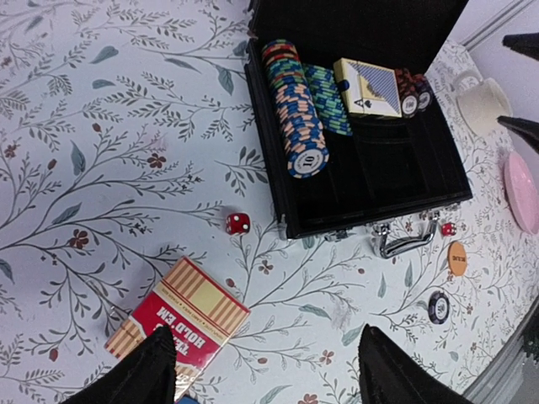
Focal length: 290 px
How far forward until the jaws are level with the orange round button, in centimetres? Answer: 20.1 centimeters
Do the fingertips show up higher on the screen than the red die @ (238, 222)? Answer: no
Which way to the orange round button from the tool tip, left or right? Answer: right
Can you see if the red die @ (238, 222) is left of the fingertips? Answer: yes
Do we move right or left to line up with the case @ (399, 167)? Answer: right
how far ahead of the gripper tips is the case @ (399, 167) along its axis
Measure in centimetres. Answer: 24.4 centimeters
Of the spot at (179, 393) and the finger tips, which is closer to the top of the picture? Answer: the finger tips
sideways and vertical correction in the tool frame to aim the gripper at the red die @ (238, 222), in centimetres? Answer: left: 2.3 centimeters, then down: 2.7 centimeters
